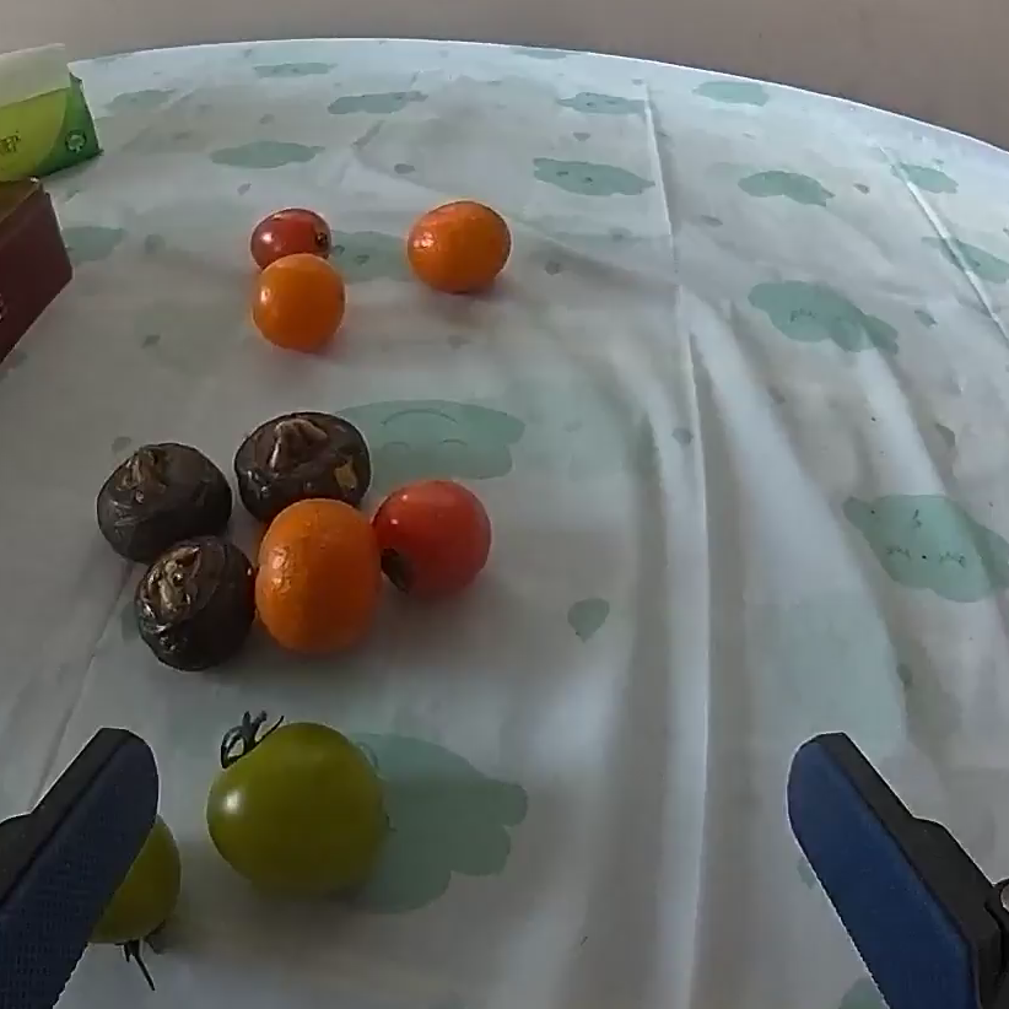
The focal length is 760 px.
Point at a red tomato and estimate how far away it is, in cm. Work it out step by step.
Position in the image: (430, 529)
Opposite edges: (421, 481), (447, 595)
Apparent size = sqrt((447 - 421)^2 + (595 - 481)^2) = 117 px
Actual size ≈ 3.0 cm
Depth = focal length * actual size / apparent size = 760 * 3.0 / 117 = 19.5 cm
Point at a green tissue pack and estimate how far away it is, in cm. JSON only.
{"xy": [0, 119], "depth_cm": 35.7}
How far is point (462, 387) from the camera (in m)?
0.261
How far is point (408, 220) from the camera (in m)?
0.338
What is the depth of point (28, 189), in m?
0.281
